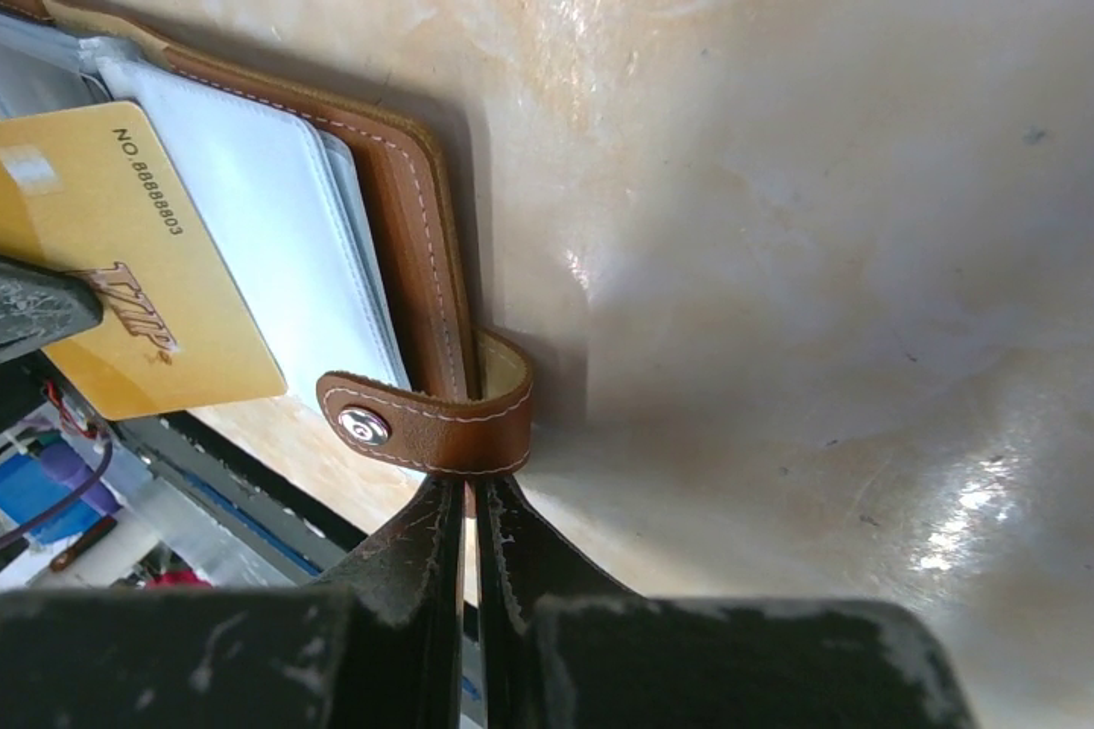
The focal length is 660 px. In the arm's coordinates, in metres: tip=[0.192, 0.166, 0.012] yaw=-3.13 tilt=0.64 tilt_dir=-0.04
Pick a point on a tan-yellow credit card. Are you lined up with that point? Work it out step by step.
Tan-yellow credit card: pixel (49, 189)
Going straight down, the gripper lands at: (479, 452)
Offset right in the picture: about -0.088 m
Offset up in the picture: about 0.049 m
Picture right, in the arm's axes = (cos(yaw), sin(yaw)) = (cos(-3.13), sin(-3.13)) = (-1.000, -0.012)
Picture up, in the arm's axes = (-sin(yaw), cos(yaw)) = (0.012, -1.000)
Move = offset right * picture right + offset up * picture up = -0.088 * (-1.000, -0.012) + 0.049 * (0.012, -1.000) = (0.089, -0.048) m
Goal = tip + move = (0.192, 0.166) + (0.089, -0.048) = (0.281, 0.118) m
Length of the move = sqrt(0.089^2 + (-0.048)^2) = 0.101 m
Lined up (within 0.02 m)? 0.101 >= 0.02, so no
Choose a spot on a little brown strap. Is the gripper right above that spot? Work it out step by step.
Little brown strap: pixel (439, 436)
Going straight down, the gripper lands at: (479, 452)
Offset right in the picture: about 0.006 m (as if seen from straight overhead; perspective puts the point's pixel left of the landing spot)
Offset up in the picture: about 0.032 m
Picture right, in the arm's axes = (cos(yaw), sin(yaw)) = (cos(-3.13), sin(-3.13)) = (-1.000, -0.012)
Picture up, in the arm's axes = (-sin(yaw), cos(yaw)) = (0.012, -1.000)
Move = offset right * picture right + offset up * picture up = 0.006 * (-1.000, -0.012) + 0.032 * (0.012, -1.000) = (-0.006, -0.032) m
Goal = tip + move = (0.192, 0.166) + (-0.006, -0.032) = (0.186, 0.134) m
Length of the move = sqrt((-0.006)^2 + (-0.032)^2) = 0.033 m
Lined up (within 0.02 m)? 0.033 >= 0.02, so no
